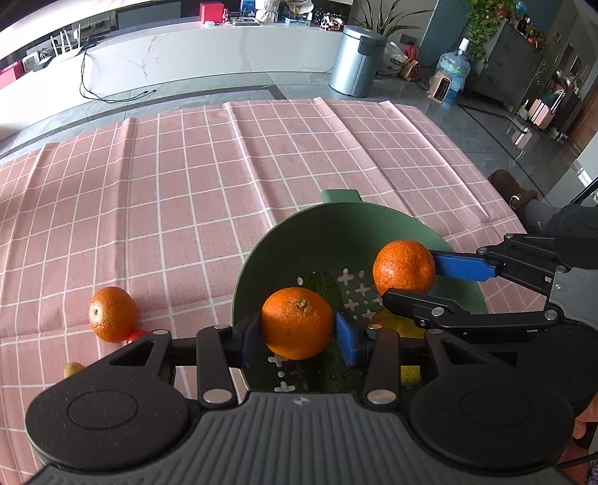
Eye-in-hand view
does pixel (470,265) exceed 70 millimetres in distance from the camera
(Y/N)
Y
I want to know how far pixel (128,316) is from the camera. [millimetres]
186
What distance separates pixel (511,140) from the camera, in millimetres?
1801
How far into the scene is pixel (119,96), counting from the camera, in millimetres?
1090
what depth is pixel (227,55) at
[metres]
1.218
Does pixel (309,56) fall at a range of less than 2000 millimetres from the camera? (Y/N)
Y
